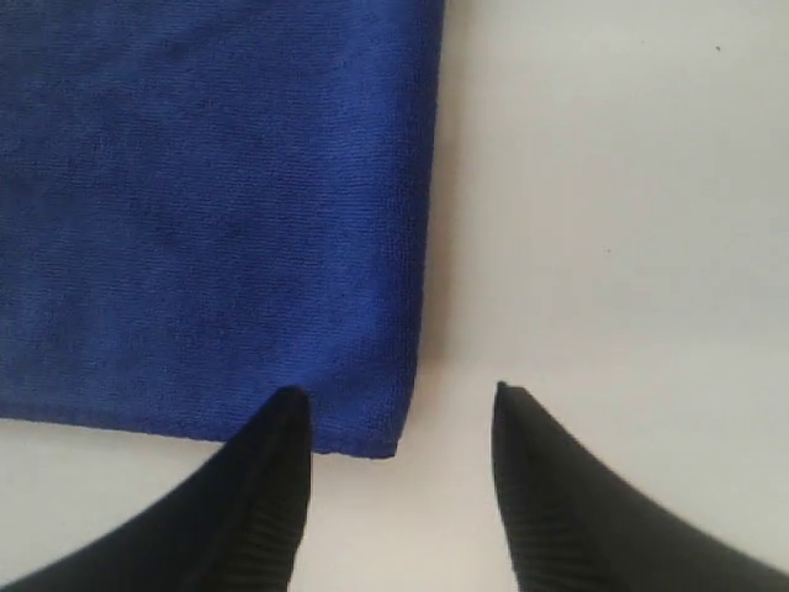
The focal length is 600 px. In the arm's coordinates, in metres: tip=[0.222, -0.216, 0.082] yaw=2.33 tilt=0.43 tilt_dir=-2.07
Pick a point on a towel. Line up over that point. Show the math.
Towel: pixel (211, 197)
Where the gripper would land: (426, 384)
Offset right in the picture: about -0.064 m
Offset up in the picture: about 0.056 m
Picture right, in the arm's axes = (cos(yaw), sin(yaw)) = (cos(2.33), sin(2.33)) = (-0.688, 0.725)
Picture up, in the arm's axes = (-sin(yaw), cos(yaw)) = (-0.725, -0.688)
Move = offset right * picture right + offset up * picture up = -0.064 * (-0.688, 0.725) + 0.056 * (-0.725, -0.688) = (0.003, -0.085) m
Target = tip + move = (0.222, -0.216) + (0.003, -0.085) = (0.225, -0.301) m
Distance to move = sqrt(0.003^2 + (-0.085)^2) = 0.085 m
Lined up already (within 0.02 m)? 0.085 >= 0.02, so no
